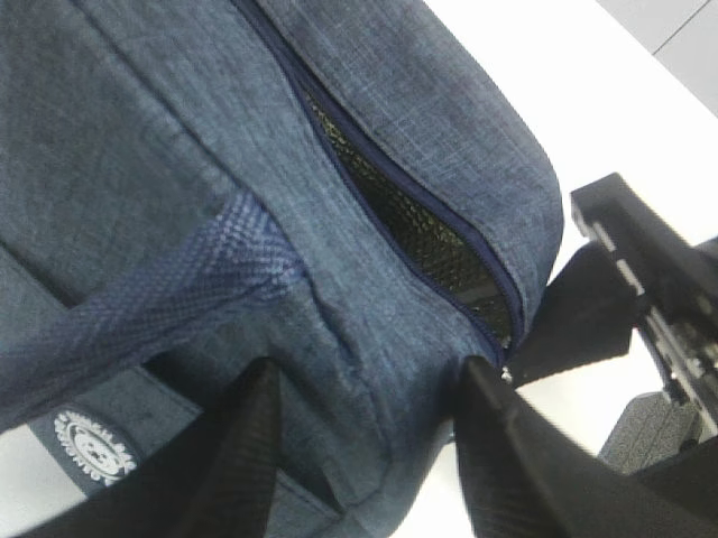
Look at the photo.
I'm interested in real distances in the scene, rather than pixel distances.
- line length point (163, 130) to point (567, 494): 8 cm
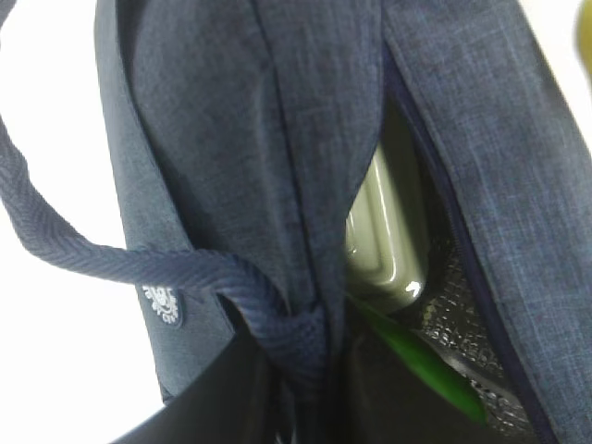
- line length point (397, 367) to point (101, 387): 27 cm
